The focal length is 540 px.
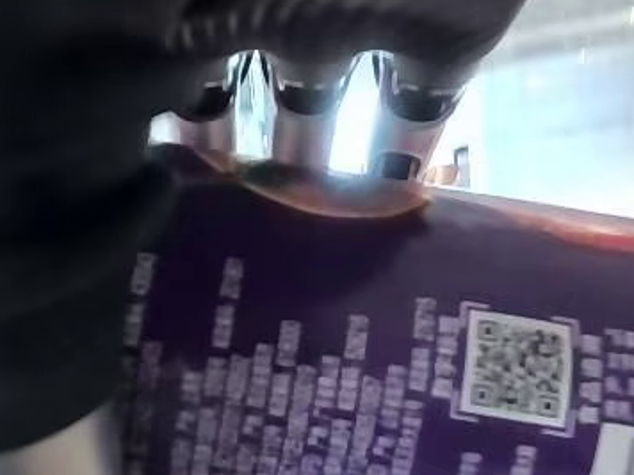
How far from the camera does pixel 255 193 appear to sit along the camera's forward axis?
94mm

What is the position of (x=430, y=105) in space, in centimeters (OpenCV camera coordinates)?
(2.1, -2.5, 11.7)

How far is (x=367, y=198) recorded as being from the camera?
0.333 feet

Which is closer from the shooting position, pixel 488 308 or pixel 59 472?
pixel 59 472

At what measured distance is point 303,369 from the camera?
82mm

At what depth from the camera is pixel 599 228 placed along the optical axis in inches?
4.23

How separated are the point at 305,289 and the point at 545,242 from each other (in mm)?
44

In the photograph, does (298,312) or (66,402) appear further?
(298,312)

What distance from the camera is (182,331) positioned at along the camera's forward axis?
0.080 m

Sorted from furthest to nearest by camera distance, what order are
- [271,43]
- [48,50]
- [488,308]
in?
[488,308] → [271,43] → [48,50]

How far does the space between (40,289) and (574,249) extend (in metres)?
0.088

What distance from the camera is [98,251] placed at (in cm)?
5.1

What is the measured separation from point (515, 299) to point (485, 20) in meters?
0.043

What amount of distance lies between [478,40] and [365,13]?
0.018 meters

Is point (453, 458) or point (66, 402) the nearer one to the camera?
point (66, 402)

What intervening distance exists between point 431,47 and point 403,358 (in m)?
0.043

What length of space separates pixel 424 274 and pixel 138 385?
0.049 metres

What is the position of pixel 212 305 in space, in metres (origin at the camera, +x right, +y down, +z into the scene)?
(-0.016, 0.010, 0.082)

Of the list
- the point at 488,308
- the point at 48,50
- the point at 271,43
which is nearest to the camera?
the point at 48,50

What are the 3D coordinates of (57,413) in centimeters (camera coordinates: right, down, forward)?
(-2.8, 1.9, 5.4)

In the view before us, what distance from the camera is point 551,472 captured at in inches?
3.37

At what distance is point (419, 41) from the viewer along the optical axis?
0.248ft

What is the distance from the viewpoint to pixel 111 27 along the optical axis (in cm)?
4.4
